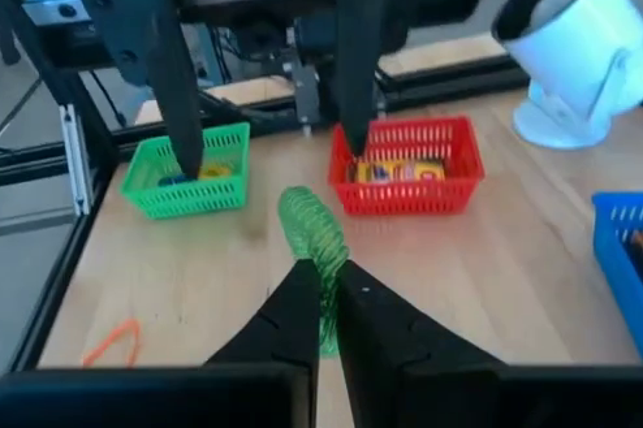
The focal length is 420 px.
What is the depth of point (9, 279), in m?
1.733
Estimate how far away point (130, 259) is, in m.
0.491
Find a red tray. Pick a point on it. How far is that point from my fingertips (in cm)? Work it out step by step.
Where the fingertips would meet: at (331, 278), depth ≈ 10.9 cm
Red tray: at (428, 138), depth ≈ 50.0 cm
Ahead = object depth − fingertip depth = 50.0 − 10.9 = 39.1 cm
Right of the fingertips ≈ 15.4 cm
Down from the fingertips ≈ -9.9 cm
Total distance = √(ahead² + right² + down²) = √(39.1² + 15.4² + (-9.9)²) = 43.2 cm
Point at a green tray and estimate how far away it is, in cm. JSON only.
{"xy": [194, 197], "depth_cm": 50.0}
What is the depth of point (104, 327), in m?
0.427
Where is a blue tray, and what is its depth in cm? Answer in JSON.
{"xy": [628, 211], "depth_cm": 36.2}
